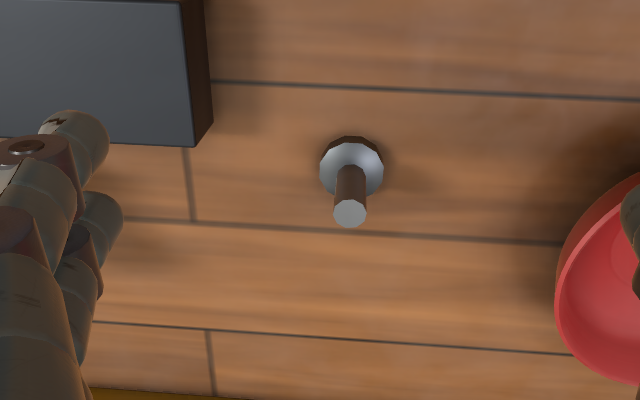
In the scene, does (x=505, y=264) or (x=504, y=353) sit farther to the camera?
(x=504, y=353)

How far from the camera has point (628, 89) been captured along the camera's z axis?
0.812 feet

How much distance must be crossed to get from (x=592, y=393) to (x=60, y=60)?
39.7cm

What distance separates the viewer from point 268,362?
1.191ft

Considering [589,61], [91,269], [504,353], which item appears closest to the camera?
[91,269]

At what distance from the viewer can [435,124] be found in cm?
26.4

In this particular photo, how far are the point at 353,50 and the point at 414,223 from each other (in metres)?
0.109

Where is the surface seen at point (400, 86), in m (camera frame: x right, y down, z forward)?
(0.042, -0.059, 0.255)

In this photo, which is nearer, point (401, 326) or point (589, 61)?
point (589, 61)

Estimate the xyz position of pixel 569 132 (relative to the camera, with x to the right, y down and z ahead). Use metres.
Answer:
(0.132, -0.036, 0.261)

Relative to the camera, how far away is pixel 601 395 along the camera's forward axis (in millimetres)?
355

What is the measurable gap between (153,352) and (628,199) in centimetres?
33.6

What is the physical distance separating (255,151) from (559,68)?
164 millimetres

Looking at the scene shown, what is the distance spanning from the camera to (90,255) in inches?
4.50

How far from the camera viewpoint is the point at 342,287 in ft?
1.060

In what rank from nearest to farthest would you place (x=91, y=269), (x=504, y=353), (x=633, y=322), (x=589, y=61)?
1. (x=91, y=269)
2. (x=589, y=61)
3. (x=633, y=322)
4. (x=504, y=353)

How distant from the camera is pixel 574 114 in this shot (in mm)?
256

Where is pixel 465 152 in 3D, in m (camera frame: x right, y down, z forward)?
(0.080, -0.026, 0.270)

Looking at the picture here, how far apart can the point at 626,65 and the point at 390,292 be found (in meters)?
0.183

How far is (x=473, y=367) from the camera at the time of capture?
13.80 inches

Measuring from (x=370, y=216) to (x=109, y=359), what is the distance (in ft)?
0.768

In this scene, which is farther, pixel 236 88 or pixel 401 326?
pixel 401 326

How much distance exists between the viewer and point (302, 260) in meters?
0.315
